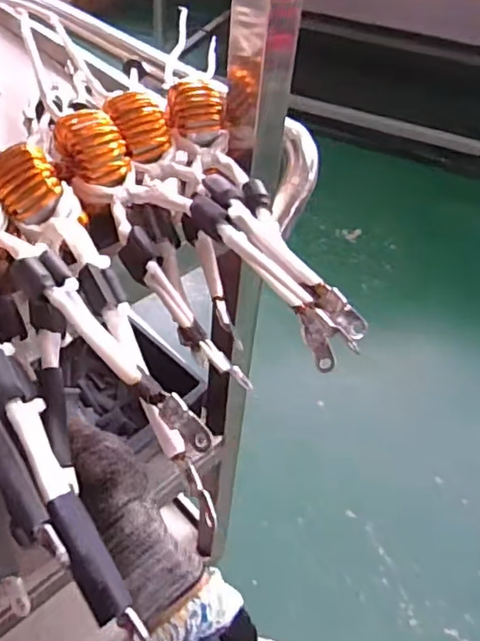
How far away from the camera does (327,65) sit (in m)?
2.447

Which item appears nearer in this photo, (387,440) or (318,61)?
(387,440)

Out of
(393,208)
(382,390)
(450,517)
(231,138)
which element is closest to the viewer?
(231,138)

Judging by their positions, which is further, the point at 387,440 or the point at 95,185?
the point at 387,440

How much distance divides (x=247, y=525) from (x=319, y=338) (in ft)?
3.371

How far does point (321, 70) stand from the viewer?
2.499 m

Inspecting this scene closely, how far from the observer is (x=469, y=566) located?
1.299m

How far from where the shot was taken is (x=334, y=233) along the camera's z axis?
195.0cm

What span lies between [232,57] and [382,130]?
6.884 ft

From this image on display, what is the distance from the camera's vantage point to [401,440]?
1.486 meters

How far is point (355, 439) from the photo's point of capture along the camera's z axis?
1.543 meters

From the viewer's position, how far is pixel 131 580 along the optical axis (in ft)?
1.095

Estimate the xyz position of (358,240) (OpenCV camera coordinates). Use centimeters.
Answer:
(38.9, -26.6, 193.4)

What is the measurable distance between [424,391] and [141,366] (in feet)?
4.433

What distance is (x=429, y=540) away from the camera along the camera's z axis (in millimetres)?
1388

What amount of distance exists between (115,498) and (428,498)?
4.043 feet

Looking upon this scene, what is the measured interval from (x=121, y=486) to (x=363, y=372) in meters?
1.274

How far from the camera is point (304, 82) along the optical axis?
8.396ft

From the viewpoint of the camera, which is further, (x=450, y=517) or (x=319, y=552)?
(x=450, y=517)

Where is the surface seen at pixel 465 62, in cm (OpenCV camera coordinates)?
(82.2, -94.0, 211.5)

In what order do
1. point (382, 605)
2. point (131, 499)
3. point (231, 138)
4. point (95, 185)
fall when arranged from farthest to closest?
point (382, 605), point (231, 138), point (95, 185), point (131, 499)

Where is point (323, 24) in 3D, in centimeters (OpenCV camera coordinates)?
(34.3, -121.6, 234.2)

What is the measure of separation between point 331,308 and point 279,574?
3.410 feet
